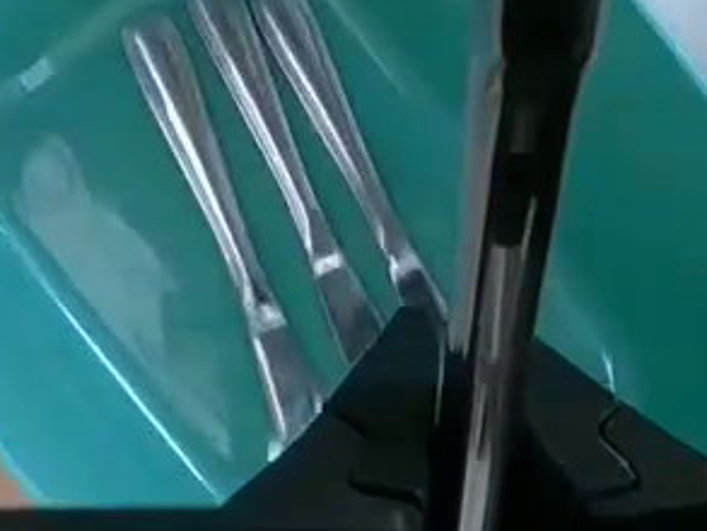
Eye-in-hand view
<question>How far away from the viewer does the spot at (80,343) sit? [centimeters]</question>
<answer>26.8 cm</answer>
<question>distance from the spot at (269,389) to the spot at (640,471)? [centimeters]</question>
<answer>22.5 cm</answer>
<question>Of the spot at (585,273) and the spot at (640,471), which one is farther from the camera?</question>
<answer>The spot at (585,273)</answer>
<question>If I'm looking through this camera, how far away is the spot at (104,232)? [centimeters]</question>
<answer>27.2 cm</answer>
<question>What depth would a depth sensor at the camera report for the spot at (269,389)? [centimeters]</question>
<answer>28.0 cm</answer>
